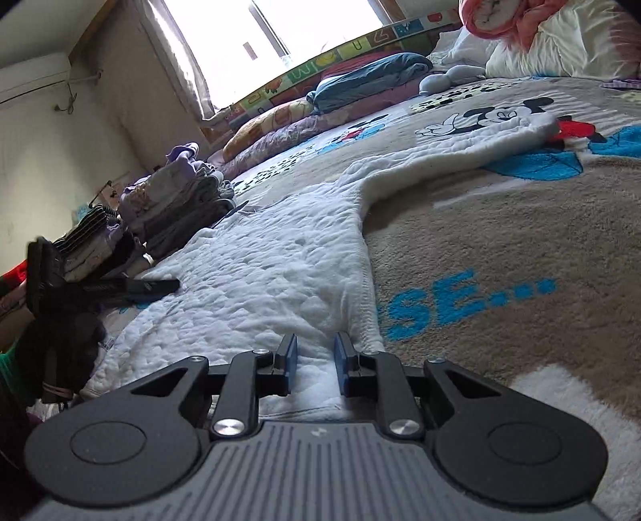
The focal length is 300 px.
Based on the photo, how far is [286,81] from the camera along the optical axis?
1546mm

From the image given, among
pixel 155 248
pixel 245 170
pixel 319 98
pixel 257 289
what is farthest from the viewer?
pixel 245 170

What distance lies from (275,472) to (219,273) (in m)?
0.265

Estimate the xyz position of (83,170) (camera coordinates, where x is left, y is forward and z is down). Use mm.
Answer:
(1763, 1645, -753)

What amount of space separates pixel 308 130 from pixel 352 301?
4.158 feet

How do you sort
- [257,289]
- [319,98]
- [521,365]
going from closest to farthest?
1. [521,365]
2. [257,289]
3. [319,98]

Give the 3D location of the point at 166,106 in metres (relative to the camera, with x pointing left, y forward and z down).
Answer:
(1.129, 1.785, -1.230)

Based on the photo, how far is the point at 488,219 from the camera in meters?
0.165

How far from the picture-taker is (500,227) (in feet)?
0.505

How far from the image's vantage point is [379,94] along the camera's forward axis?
1.105 m

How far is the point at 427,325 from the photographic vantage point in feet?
0.436

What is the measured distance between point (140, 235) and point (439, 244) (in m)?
0.715

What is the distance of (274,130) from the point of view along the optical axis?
140.0cm

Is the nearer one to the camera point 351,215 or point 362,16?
point 351,215

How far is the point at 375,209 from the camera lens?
261 millimetres

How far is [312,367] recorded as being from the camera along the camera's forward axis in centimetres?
13.7

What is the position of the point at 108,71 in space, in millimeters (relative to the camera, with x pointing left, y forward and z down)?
(1763, 1618, -1684)

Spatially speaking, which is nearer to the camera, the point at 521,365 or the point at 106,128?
the point at 521,365

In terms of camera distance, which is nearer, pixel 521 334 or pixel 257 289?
pixel 521 334

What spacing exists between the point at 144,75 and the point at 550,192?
2536 mm

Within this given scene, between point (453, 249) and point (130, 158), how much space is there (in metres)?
2.697

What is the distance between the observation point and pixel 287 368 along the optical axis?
0.098 meters

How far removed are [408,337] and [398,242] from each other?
0.083 m
